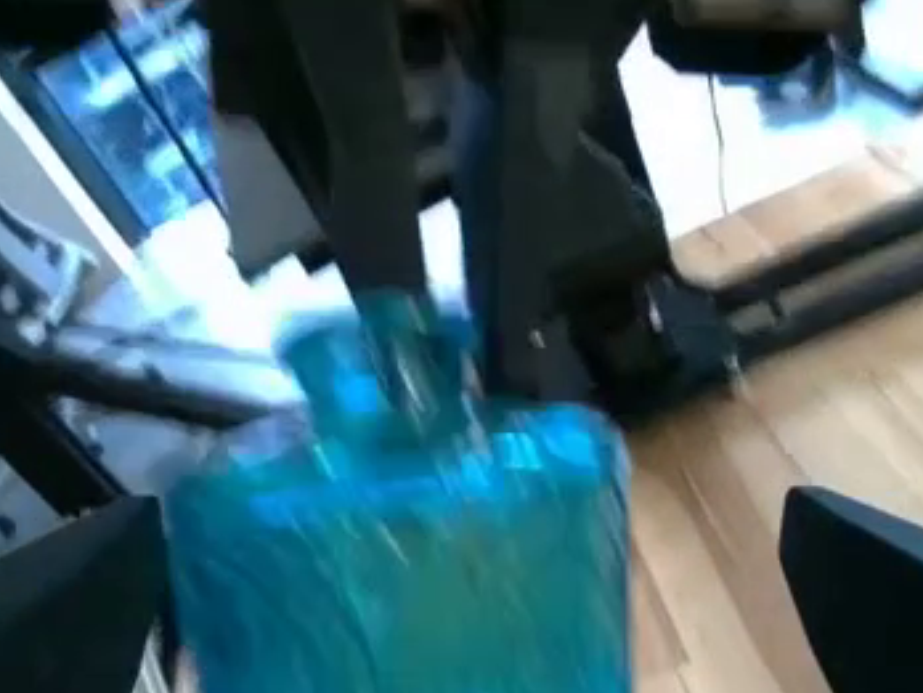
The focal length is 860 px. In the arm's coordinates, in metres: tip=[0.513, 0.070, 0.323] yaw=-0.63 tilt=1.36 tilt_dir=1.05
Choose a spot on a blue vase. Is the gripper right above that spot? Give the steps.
Blue vase: at (396, 524)
Where the gripper would land: (476, 523)
Error right in the image ≈ -0.007 m
Error up in the image ≈ -0.006 m
Image right, in the arm's axes = (cos(yaw), sin(yaw)) = (cos(-0.63), sin(-0.63)) = (0.808, -0.589)
Image up, in the arm's axes = (-sin(yaw), cos(yaw)) = (0.589, 0.808)
Move = error right × image right + error up × image up = -0.007 × (0.808, -0.589) + (-0.006) × (0.589, 0.808) = (-0.009, -0.001) m
Goal = tip + move = (0.513, 0.070) + (-0.009, -0.001) = (0.504, 0.069) m
Distance to move = √((-0.009)² + (-0.001)²) = 0.009 m
Lined up (within 0.02 m)? 0.009 < 0.02, so yes
